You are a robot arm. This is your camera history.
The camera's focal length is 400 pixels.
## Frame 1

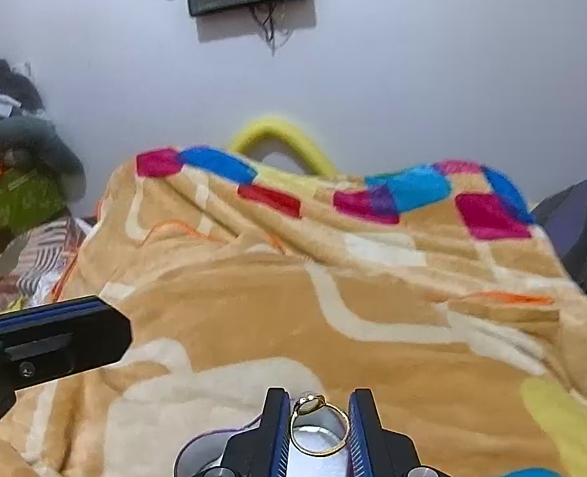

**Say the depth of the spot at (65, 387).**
27.3 centimetres

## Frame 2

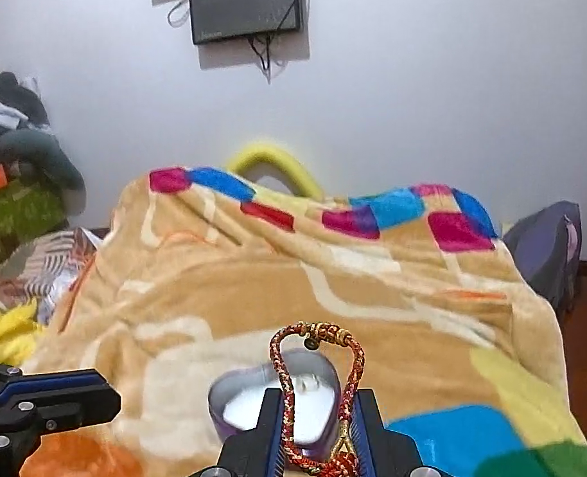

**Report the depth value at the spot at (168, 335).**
38.9 centimetres

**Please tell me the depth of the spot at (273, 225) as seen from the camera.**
70.1 centimetres

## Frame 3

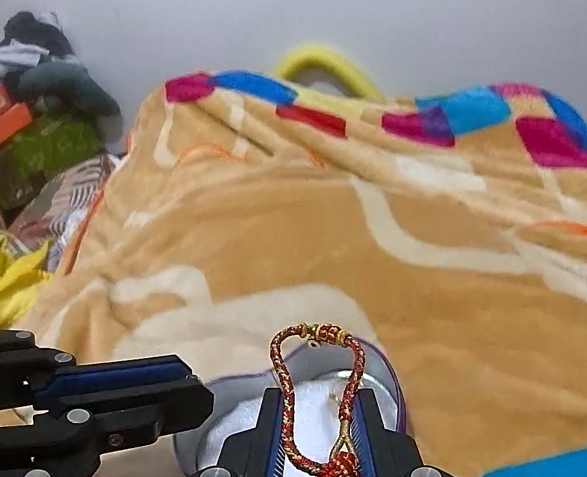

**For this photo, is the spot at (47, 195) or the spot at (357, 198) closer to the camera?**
The spot at (357, 198)

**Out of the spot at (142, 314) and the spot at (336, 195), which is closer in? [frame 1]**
The spot at (142, 314)

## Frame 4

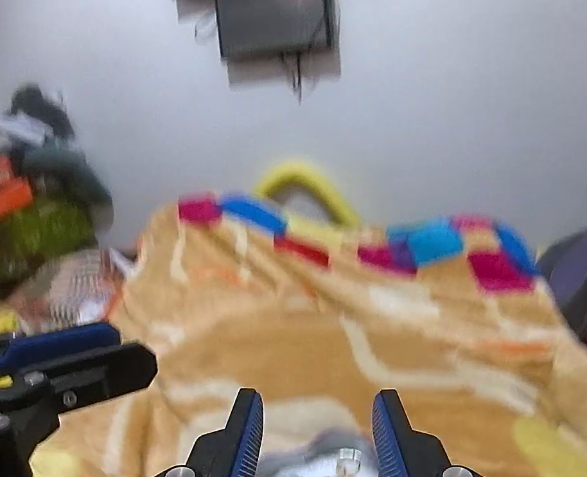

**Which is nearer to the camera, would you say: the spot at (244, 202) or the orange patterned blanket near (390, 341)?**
The orange patterned blanket near (390, 341)

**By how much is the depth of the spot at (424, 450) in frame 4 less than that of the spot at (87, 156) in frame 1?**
151.8 centimetres

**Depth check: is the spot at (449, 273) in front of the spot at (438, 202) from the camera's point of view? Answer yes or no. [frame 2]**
Yes

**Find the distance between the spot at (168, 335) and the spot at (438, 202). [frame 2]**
56.6 centimetres

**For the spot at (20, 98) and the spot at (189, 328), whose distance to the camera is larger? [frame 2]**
The spot at (20, 98)

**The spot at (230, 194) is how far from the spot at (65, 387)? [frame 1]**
40.5 centimetres

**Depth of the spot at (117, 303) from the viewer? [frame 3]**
27.8 centimetres

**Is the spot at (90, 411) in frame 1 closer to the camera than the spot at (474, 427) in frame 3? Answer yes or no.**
No

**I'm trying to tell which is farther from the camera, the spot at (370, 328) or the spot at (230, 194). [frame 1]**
The spot at (230, 194)

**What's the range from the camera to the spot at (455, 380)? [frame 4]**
36.0 centimetres

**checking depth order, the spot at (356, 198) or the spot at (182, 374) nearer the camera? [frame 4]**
The spot at (182, 374)

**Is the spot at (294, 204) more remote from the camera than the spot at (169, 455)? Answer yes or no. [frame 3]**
Yes

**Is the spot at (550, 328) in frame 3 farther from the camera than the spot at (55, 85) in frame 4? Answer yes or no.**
No

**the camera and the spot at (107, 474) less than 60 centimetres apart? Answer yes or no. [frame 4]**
Yes

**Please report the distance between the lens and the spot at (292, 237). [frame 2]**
68.6 centimetres

